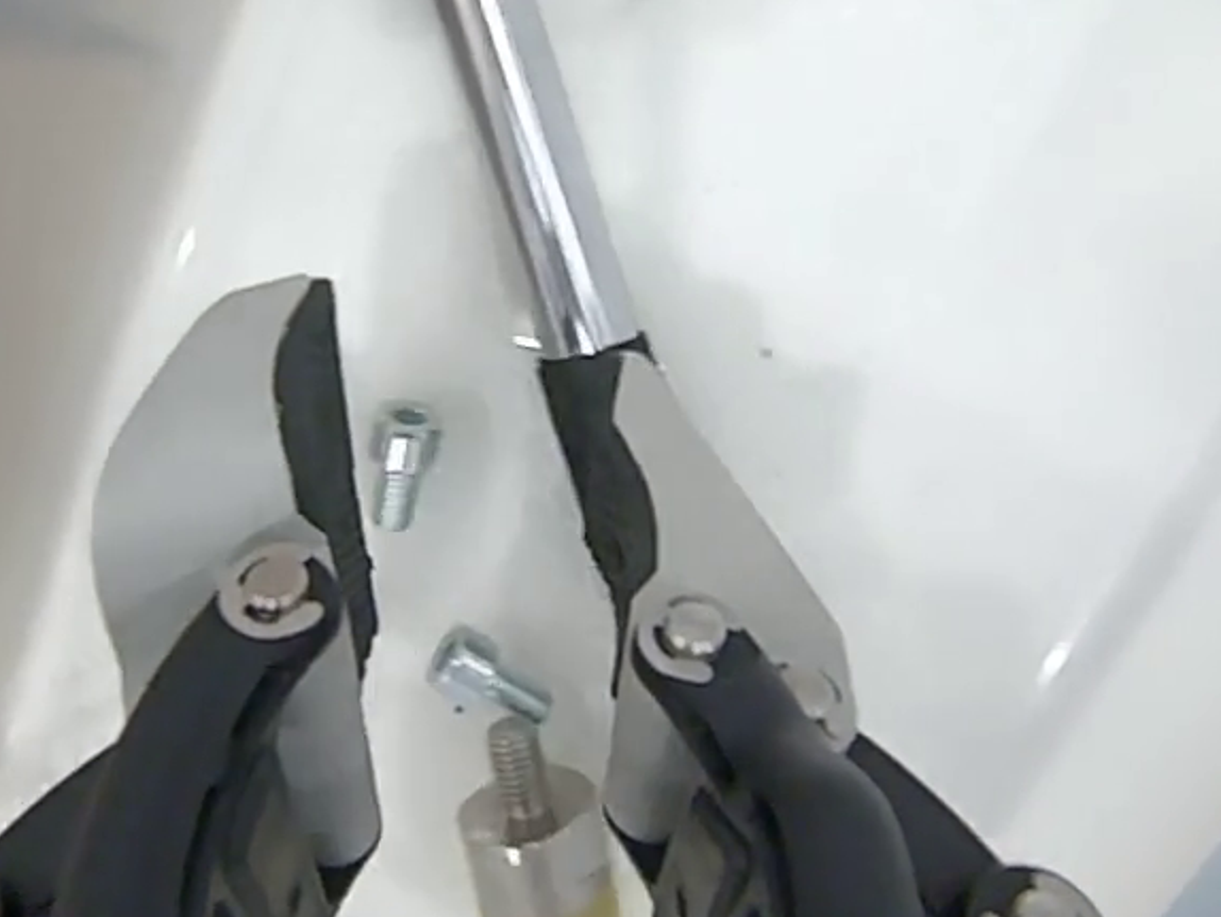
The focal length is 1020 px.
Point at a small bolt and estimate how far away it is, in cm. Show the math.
Position in the image: (407, 435)
Endpoints: (407, 403), (407, 528)
Size in the image = 528 - 403 = 125 px
Actual size: about 2.2 cm
Distance from the camera = focal length * actual size / size in the image = 1020 * 2.2 / 125 = 18.0 cm
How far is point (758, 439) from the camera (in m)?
0.17
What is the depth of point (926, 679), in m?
0.17
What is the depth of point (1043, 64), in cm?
15.3
